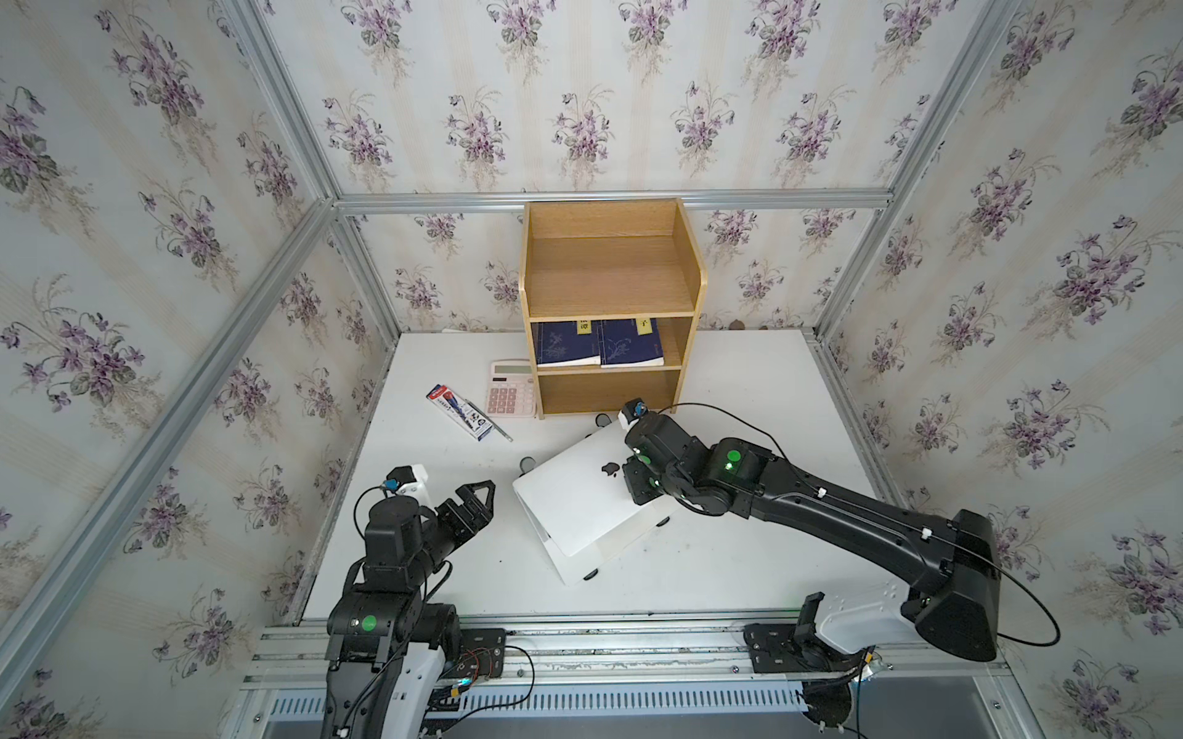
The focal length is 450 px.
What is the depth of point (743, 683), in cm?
72.5
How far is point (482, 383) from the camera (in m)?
1.112
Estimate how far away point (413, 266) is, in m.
1.123
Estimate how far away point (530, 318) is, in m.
0.804
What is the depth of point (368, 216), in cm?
102.3
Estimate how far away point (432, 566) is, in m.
0.592
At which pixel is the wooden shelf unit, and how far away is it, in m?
(639, 262), 0.915 m
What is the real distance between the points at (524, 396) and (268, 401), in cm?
49.1
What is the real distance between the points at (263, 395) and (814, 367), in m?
1.213
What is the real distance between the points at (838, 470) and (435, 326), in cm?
106.4
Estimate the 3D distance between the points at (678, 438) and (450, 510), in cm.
33.5
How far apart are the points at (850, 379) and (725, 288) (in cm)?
40.3
